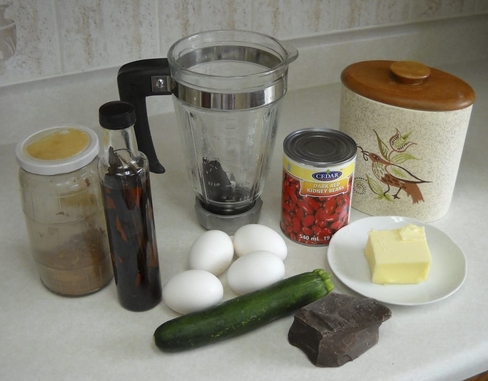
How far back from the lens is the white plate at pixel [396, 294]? 95.5 centimeters.
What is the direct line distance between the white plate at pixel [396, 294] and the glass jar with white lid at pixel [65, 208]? 37.4 centimeters.
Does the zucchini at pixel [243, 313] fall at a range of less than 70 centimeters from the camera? No.
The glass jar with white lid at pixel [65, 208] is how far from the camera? 91.4 centimeters.
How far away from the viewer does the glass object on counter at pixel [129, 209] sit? 89.0 centimeters.
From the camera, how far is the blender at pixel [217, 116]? 101.8 centimeters.
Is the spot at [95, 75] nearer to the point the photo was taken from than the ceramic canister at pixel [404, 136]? No.
